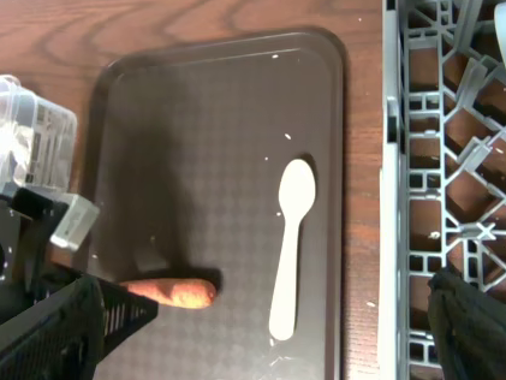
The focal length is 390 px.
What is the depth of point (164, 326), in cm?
39.2
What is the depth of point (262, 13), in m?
0.420
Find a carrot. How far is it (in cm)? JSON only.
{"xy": [178, 292], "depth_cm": 36.7}
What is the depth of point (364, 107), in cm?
36.1
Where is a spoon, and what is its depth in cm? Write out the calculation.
Location: (298, 179)
Opposite edges: (286, 339), (299, 159)
Apparent size = √((299 - 286)² + (339 - 159)²) = 180 px
True size ≈ 16.1 cm
Distance from the camera = focal length · true size / apparent size = 390 · 16.1 / 180 = 34.9 cm
